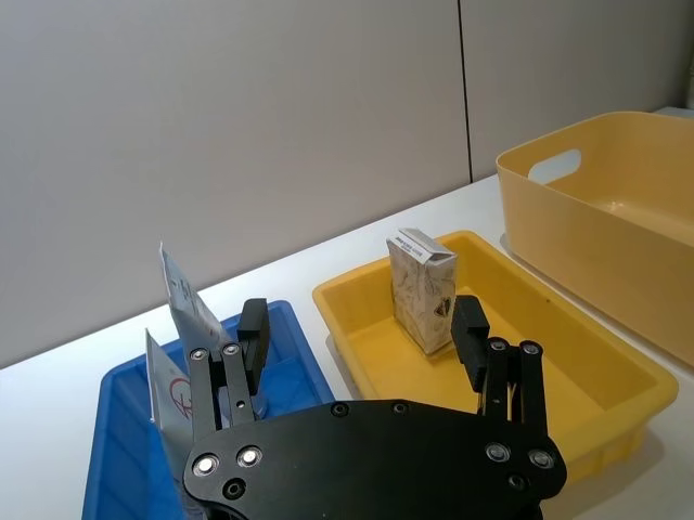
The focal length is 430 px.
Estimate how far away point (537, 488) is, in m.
0.106
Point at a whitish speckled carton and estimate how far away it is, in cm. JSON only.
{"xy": [424, 287], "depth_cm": 38.3}
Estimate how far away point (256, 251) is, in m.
0.603
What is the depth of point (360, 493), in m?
0.105
